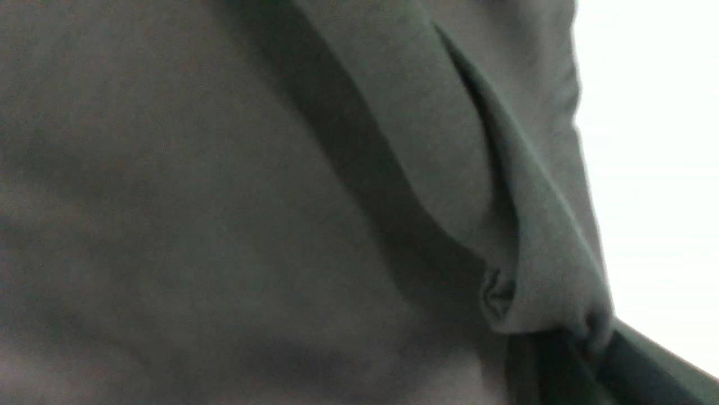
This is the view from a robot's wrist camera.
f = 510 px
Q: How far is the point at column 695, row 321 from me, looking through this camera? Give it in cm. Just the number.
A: 29.0
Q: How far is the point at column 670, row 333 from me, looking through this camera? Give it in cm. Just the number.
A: 28.4
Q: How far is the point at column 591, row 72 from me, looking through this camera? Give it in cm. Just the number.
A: 25.3
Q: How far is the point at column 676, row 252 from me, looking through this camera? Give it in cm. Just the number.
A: 28.2
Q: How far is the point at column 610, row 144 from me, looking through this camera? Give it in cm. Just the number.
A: 26.1
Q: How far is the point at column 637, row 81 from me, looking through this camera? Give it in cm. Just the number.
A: 26.4
